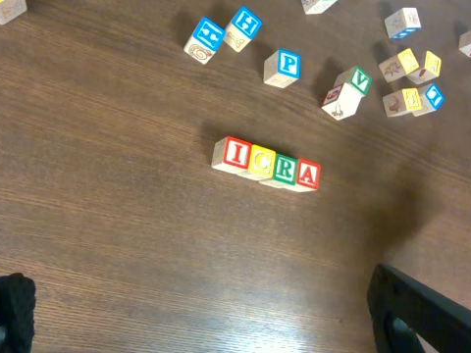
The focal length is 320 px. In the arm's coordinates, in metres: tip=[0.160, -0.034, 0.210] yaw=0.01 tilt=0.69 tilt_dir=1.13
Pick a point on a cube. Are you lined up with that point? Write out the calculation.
Cube: at (203, 43)
Spot straight below the gripper: (110, 244)
Gap right in the picture ≈ 0.081 m
Gap up in the picture ≈ 0.208 m
Picture right, in the arm's axes = (cos(yaw), sin(yaw)) = (cos(0.01), sin(0.01)) = (1.000, 0.010)
Picture up, in the arm's axes = (-sin(yaw), cos(yaw)) = (-0.010, 1.000)
Move = gap right * picture right + gap up * picture up = 0.081 * (1.000, 0.010) + 0.208 * (-0.010, 1.000) = (0.079, 0.209) m
Target = tip + move = (0.160, -0.034) + (0.079, 0.209) = (0.239, 0.175) m
Distance to move = sqrt(0.079^2 + 0.209^2) = 0.223 m
Lined up (within 0.02 m)? 0.223 >= 0.02, so no
